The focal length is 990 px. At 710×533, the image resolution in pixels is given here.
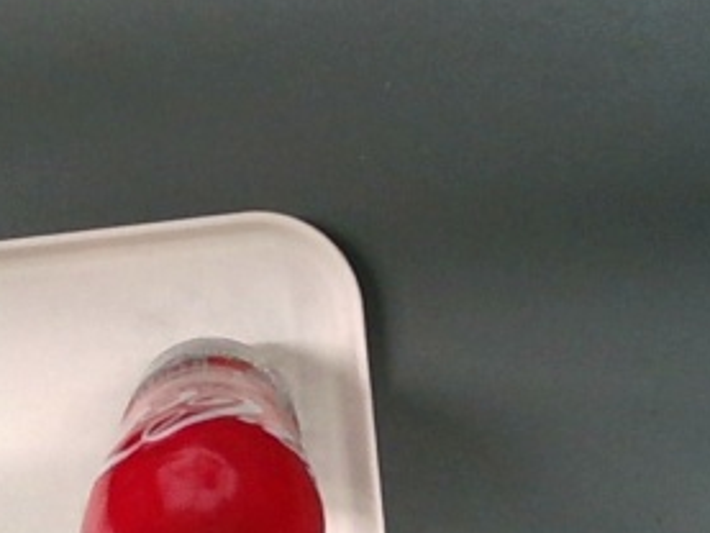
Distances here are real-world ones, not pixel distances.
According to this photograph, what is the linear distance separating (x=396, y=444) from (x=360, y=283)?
0.056 meters

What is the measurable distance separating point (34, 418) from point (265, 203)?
0.110m

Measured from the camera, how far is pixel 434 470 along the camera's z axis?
1.098ft

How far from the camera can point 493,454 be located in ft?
1.100

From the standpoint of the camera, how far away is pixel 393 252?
0.339m

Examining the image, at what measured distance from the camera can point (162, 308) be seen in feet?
1.101

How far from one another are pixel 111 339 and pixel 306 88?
0.358 feet

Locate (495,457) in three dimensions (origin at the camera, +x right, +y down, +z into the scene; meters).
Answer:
(0.046, 0.064, 0.335)

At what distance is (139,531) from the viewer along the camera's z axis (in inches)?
6.64

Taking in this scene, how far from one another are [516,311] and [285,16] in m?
0.127

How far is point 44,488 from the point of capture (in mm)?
331

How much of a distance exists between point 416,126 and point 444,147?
1.2 centimetres

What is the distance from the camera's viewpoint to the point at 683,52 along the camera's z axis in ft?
1.128

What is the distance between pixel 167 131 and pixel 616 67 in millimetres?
152

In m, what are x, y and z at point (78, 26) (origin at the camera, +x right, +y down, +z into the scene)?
(-0.097, -0.084, 0.342)

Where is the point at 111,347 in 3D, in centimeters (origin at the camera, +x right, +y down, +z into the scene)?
(-8.5, 2.8, 33.5)

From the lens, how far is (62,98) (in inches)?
13.38

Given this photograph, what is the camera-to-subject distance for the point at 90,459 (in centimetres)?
33.2
